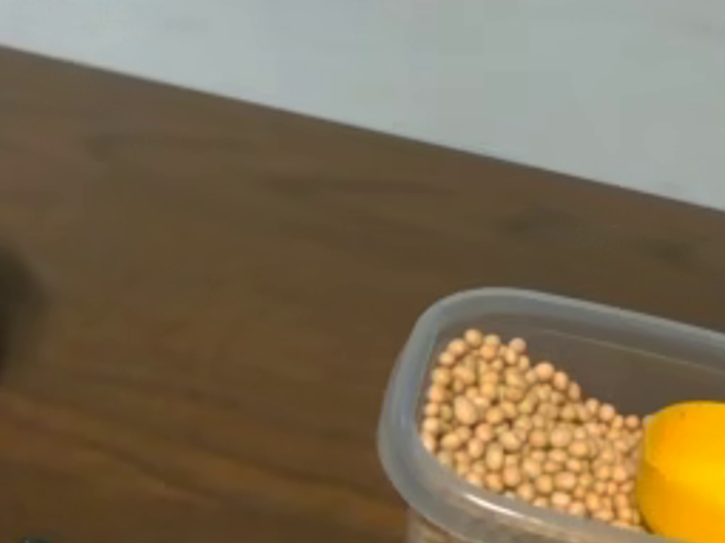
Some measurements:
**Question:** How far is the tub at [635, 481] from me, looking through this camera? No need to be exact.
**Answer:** 29cm

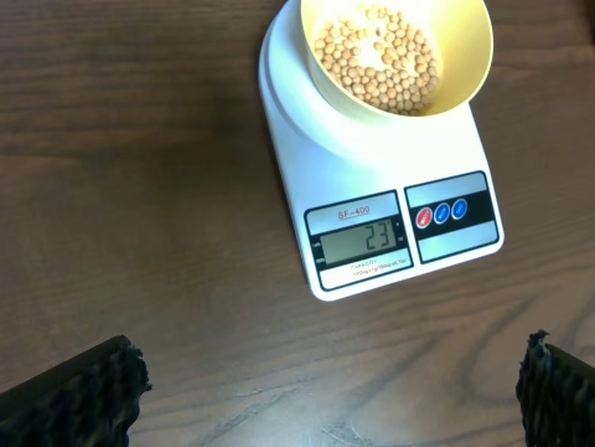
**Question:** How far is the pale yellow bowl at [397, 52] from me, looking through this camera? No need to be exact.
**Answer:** 27cm

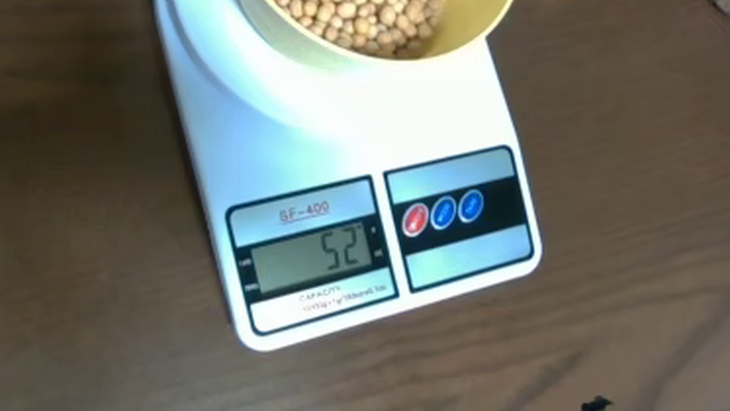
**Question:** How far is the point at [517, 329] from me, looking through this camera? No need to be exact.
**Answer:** 32cm

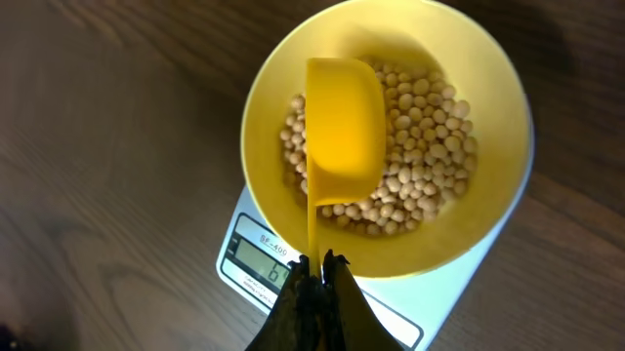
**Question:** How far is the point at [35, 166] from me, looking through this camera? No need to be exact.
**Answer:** 36cm

